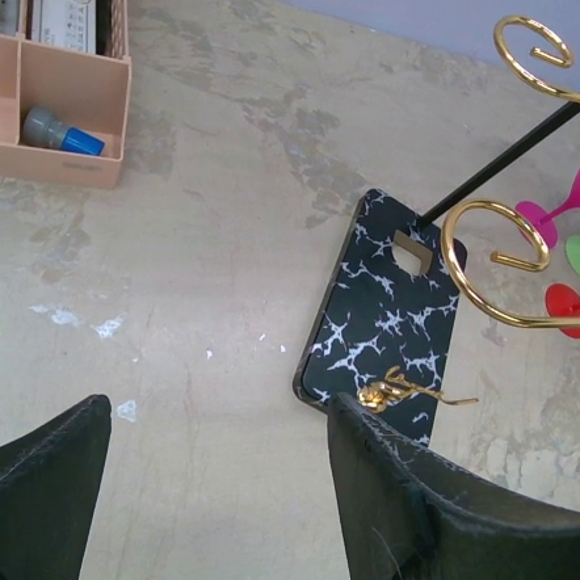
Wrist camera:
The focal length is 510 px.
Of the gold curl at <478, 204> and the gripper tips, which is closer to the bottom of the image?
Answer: The gripper tips are nearer the bottom of the image than the gold curl at <478, 204>.
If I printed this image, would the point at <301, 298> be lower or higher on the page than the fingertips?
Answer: In the image, the point at <301, 298> appears higher than the fingertips.
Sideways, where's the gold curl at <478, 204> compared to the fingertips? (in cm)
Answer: Around 10.4 cm right.
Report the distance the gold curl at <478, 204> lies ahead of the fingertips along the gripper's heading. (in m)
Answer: The gold curl at <478, 204> is 0.094 m ahead.
